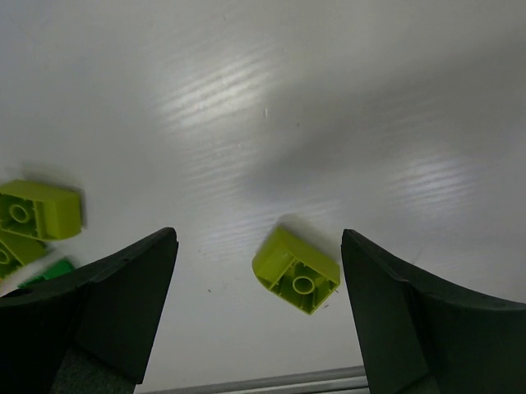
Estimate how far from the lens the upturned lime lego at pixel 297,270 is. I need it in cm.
19.8 cm

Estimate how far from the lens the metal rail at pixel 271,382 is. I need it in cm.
26.1 cm

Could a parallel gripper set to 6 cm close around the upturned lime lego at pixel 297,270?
Yep

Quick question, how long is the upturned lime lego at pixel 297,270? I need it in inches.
2.1 in

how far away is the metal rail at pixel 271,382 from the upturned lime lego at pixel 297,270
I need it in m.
0.125 m

